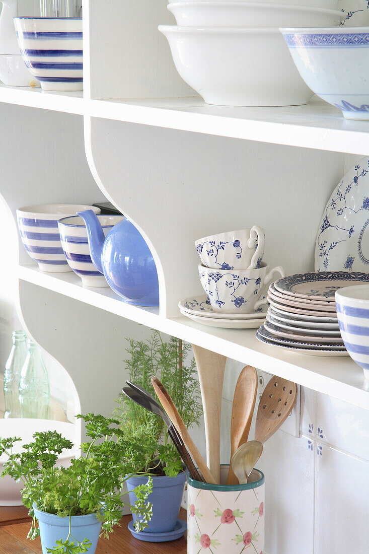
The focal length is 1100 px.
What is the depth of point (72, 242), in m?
1.938
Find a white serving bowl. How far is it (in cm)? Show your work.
Location: (237, 66)
Edges: (159, 30), (310, 90)
Span in pixels = sqrt((310 - 159)^2 + (90 - 30)^2) = 162 px
Physical span ≈ 22.3 cm
Distance = focal length * physical span / span in pixels = 1100 * 22.3 / 162 = 151.4 cm
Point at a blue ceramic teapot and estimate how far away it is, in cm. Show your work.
Location: (123, 260)
Edges: (87, 210), (157, 306)
Span in pixels = sqrt((157 - 87)^2 + (306 - 210)^2) = 119 px
Physical span ≈ 19.1 cm
Distance = focal length * physical span / span in pixels = 1100 * 19.1 / 119 = 176.6 cm
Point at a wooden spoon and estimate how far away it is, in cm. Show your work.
Location: (242, 413)
Edges: (230, 484), (249, 365)
Span in pixels = sqrt((249 - 230)^2 + (484 - 365)^2) = 121 px
Physical span ≈ 20.3 cm
Distance = focal length * physical span / span in pixels = 1100 * 20.3 / 121 = 184.5 cm
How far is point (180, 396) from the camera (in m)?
2.127
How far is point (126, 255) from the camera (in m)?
1.765
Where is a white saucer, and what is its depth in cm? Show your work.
Location: (208, 310)
Edges: (177, 304), (265, 316)
Span in pixels = sqrt((265 - 177)^2 + (316 - 304)^2) = 89 px
Physical span ≈ 13.3 cm
Distance = focal length * physical span / span in pixels = 1100 * 13.3 / 89 = 164.4 cm
